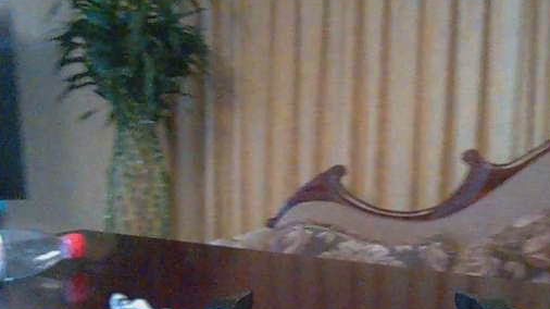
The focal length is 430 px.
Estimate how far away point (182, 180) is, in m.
2.823
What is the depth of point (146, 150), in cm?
209.7
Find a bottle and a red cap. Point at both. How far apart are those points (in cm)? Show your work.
Bottle: at (21, 252), depth ≈ 50.8 cm
Red cap: at (74, 242), depth ≈ 55.7 cm
Offset across the image ≈ 3.6 cm
Depth offset = 55.7 − 50.8 = 4.9 cm
Distance = √(offset across the image² + depth offset²) = √(3.6² + 4.9²) = 6.1 cm
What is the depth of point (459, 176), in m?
2.163
